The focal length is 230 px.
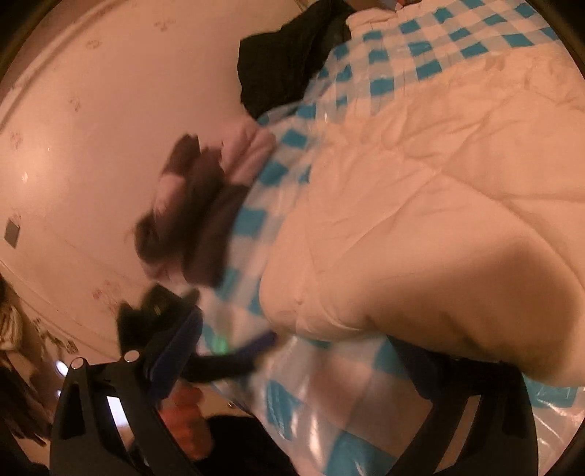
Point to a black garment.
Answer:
(285, 51)

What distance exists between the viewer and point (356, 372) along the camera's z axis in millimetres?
146

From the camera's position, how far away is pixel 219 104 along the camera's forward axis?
1.974ft

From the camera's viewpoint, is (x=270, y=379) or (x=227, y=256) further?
(x=227, y=256)

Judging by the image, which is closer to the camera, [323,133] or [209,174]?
[209,174]

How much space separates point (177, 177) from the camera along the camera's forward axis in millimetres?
344

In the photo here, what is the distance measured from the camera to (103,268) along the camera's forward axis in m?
0.492

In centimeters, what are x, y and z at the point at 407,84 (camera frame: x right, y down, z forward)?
(19.0, -27.5, 27.1)

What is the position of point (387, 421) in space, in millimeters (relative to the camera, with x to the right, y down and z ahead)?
(59, 111, 104)

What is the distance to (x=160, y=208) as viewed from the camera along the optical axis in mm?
317

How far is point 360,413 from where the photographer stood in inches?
4.85

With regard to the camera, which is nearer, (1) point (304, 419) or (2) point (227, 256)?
(1) point (304, 419)

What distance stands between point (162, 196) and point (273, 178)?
0.202 meters

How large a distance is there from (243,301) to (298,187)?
198 mm

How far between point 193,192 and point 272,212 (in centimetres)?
13.4

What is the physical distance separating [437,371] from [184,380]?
207 mm

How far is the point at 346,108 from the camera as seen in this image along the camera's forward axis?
372mm

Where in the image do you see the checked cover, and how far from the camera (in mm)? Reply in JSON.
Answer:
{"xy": [329, 395], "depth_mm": 153}

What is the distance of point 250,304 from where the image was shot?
11.93 inches
